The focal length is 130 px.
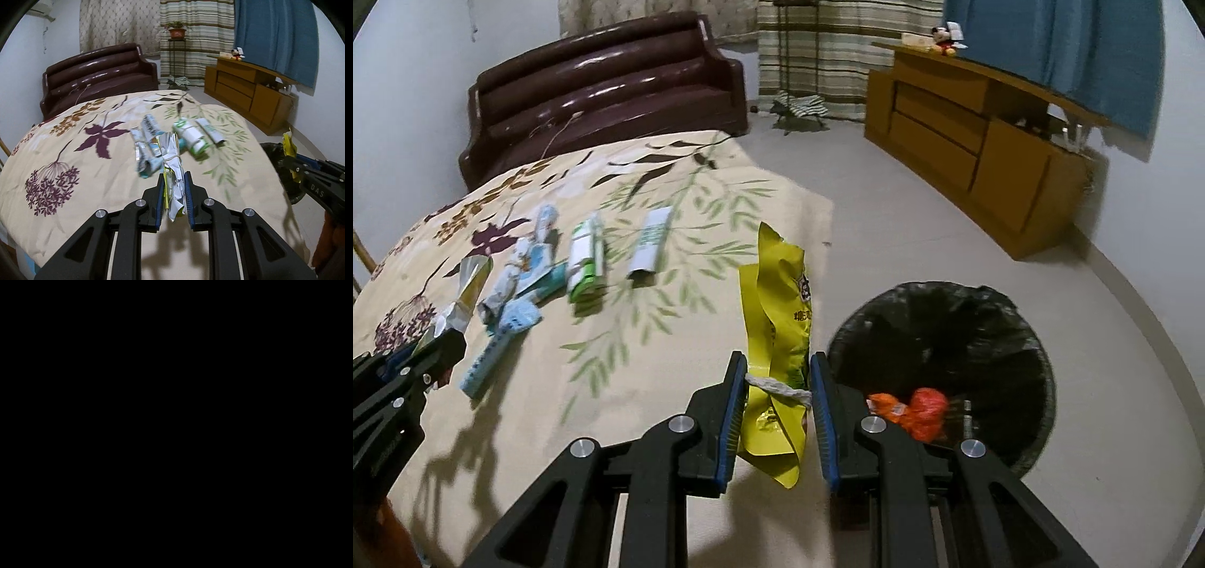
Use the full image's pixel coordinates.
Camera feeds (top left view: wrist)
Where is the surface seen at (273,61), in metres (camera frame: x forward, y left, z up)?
(1.154, -1.351, 1.139)

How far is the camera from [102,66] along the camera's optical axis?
1.768 metres

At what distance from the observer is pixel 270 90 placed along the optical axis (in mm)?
1000

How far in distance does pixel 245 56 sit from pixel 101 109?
215.9 cm

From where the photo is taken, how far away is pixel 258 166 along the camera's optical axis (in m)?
0.190

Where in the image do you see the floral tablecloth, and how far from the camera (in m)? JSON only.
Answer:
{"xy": [75, 155], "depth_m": 0.209}

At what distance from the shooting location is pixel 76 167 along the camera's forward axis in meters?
0.187

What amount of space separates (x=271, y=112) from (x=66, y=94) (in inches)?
109.45

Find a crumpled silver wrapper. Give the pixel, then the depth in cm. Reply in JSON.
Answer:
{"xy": [172, 157], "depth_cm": 12.8}

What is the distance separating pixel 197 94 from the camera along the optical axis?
2072 mm

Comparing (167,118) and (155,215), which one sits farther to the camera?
(167,118)

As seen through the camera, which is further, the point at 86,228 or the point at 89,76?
the point at 89,76

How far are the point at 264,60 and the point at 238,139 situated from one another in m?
1.942

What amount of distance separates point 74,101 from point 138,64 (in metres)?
1.344

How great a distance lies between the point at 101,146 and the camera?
228 millimetres

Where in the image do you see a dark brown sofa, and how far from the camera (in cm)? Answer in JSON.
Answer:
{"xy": [97, 73], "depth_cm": 173.8}

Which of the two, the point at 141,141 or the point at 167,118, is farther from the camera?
the point at 167,118

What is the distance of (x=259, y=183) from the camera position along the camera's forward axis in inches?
6.52

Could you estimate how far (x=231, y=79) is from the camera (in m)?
1.474

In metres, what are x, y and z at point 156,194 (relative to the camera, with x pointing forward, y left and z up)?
(0.090, 0.013, -0.036)
